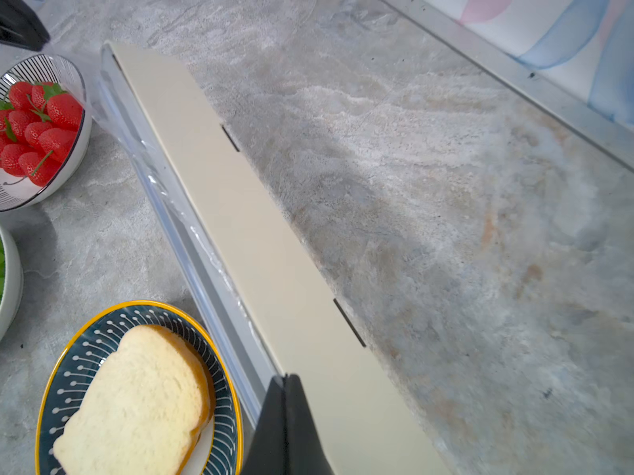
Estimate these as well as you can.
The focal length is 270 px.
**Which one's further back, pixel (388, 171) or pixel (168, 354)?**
pixel (388, 171)

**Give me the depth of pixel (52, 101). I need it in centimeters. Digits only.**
28.5

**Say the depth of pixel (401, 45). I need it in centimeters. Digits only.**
29.1

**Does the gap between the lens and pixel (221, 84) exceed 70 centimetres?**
No

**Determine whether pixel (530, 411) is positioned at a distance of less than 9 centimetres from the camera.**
No

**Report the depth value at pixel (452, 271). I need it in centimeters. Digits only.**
24.8

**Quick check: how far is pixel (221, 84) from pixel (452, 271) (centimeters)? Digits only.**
31.5

